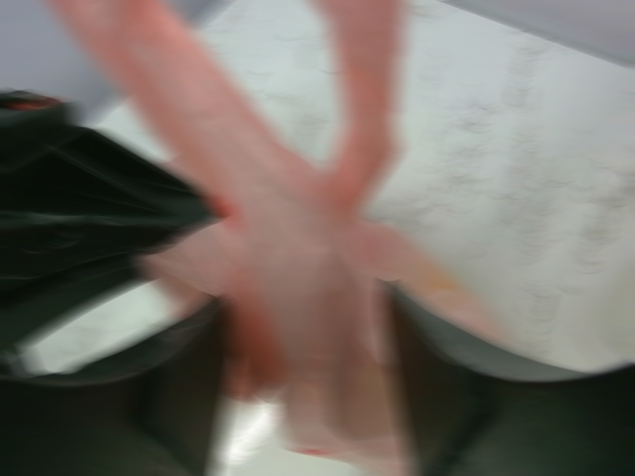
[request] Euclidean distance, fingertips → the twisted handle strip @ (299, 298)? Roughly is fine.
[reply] I estimate 1 inch.
